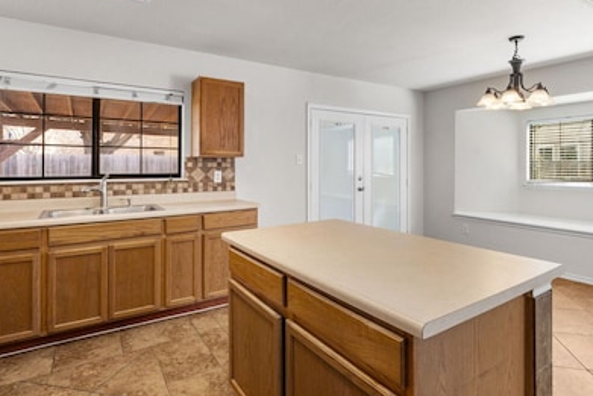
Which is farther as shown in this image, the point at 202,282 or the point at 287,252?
the point at 202,282

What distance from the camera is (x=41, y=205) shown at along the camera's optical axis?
3.10 meters

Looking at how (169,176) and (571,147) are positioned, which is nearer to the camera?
(169,176)

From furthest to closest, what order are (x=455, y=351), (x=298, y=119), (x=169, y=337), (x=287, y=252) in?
(x=298, y=119)
(x=169, y=337)
(x=287, y=252)
(x=455, y=351)

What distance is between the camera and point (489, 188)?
509 cm

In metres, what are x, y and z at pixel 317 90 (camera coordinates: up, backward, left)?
(1.36, -4.42, -0.28)

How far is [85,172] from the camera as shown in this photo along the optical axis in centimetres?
328

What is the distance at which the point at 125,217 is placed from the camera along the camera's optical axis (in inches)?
114

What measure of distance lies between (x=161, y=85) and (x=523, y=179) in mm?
4807

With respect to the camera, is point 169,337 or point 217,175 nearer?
point 169,337

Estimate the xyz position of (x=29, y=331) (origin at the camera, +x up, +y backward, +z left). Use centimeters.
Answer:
(-88, -266, 179)

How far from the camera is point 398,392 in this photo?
1.01 meters

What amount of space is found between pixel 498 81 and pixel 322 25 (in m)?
2.76

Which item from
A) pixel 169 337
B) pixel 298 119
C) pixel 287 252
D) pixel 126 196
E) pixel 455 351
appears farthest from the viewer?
pixel 298 119

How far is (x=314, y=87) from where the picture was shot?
4.40 m

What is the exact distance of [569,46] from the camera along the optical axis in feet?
10.4

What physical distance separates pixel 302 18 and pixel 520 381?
8.43ft

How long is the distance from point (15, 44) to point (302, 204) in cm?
304

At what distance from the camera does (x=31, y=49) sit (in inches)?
116

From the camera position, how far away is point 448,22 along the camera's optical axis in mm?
2679

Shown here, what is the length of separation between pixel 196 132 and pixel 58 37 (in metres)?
1.34

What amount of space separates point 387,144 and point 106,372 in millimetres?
4125

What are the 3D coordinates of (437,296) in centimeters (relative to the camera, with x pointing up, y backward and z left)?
(-27, -106, -41)
